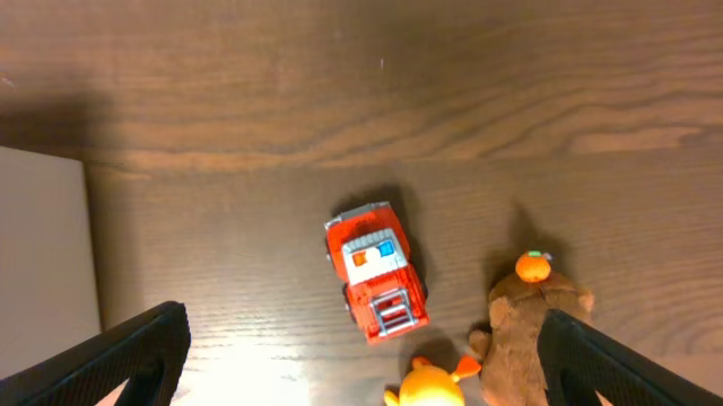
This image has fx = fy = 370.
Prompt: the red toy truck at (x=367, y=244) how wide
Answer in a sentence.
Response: The estimated width of the red toy truck at (x=367, y=244) is 4.6 centimetres.

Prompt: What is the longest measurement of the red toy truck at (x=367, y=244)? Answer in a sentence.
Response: The length of the red toy truck at (x=367, y=244) is about 9.7 centimetres.

